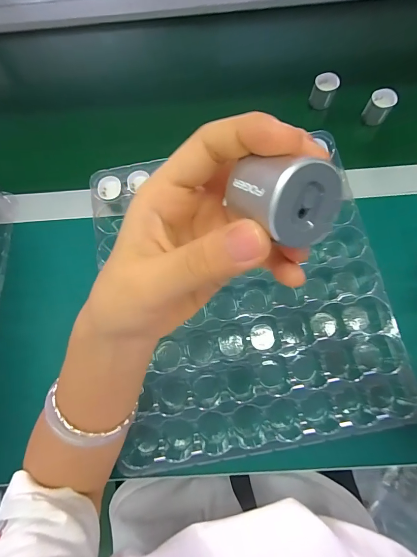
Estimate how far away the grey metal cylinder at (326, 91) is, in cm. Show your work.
Endpoints: (332, 72), (313, 109)
Physical size ≈ 5.6 cm
Size in pixels = √((332 - 313)² + (109 - 72)²) = 42 px
Focal length ≈ 330 px
Depth = focal length · physical size / size in pixels = 330 · 5.6 / 42 = 44.0 cm
